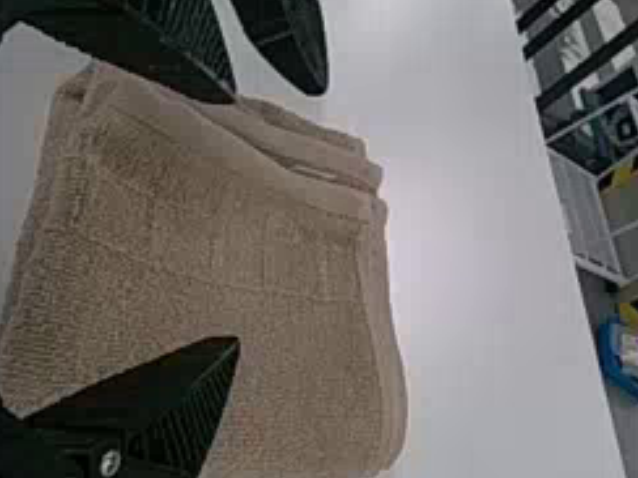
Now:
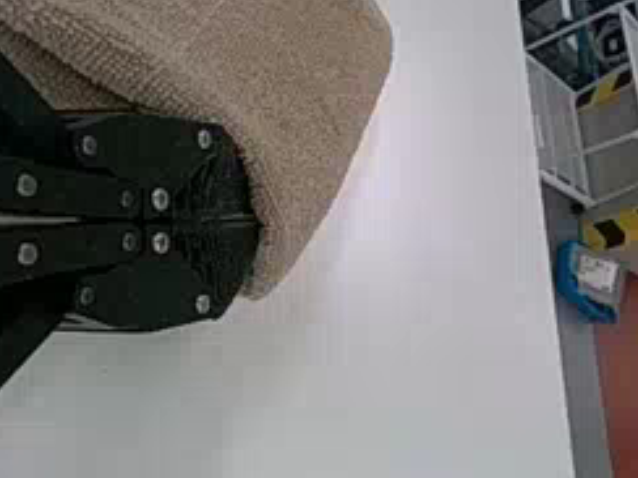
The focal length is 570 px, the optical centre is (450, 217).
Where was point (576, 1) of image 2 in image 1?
[586, 92]
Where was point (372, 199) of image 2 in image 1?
[458, 323]
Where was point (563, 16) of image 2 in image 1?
[576, 108]
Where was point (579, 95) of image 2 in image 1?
[600, 179]
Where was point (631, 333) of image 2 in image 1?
out of view
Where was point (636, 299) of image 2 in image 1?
out of view
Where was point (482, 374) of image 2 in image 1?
[556, 458]
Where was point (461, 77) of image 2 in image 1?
[509, 211]
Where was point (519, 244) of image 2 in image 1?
[571, 344]
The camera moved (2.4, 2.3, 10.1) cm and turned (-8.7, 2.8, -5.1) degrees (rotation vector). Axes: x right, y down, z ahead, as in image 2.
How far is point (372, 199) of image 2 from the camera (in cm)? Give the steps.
In image 1: (458, 323)
Lens distortion: small
Corrected for the turn = (458, 323) rotated by (8.7, -2.8, 5.1) degrees = (425, 234)
Disparity in x = 425 - 372 = 53 px
Pixels from centre = 425 - 450 = -25 px
Depth = (focal length × move right - pixels from centre × move ahead) / disparity = (570 × 2.4 - (-25) × 10.1) / 53 = (1368 - (-252.5)) / 53 = 1620.5 / 53 = 30.6 cm
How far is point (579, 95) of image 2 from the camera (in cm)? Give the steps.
In image 1: (600, 179)
Lens distortion: small
Corrected for the turn = (600, 179) rotated by (8.7, -2.8, 5.1) degrees = (580, 104)
Disparity in y = 104 - 95 = 9 px, too small to triangulate
Estimated depth ≈ 248.6 cm
